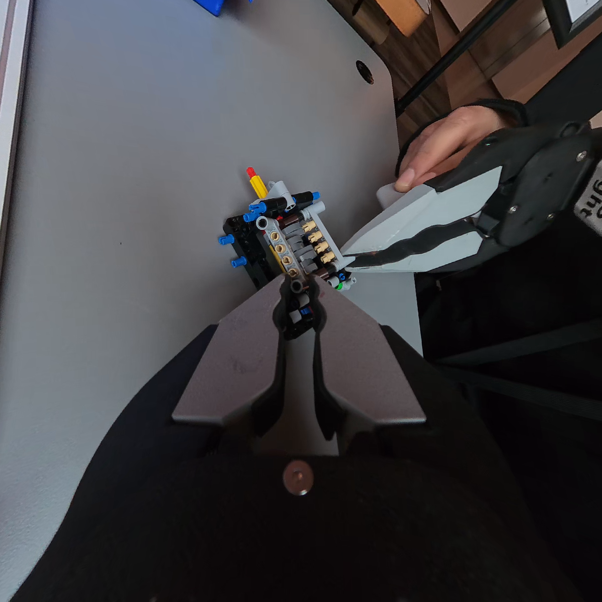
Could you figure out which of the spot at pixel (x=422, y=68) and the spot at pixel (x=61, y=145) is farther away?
The spot at pixel (x=422, y=68) is further.

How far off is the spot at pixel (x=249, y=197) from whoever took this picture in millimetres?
It's about 185mm away.

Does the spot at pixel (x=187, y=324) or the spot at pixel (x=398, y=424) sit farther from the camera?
The spot at pixel (x=187, y=324) is further.

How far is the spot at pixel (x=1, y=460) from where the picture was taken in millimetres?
Depth: 91mm.

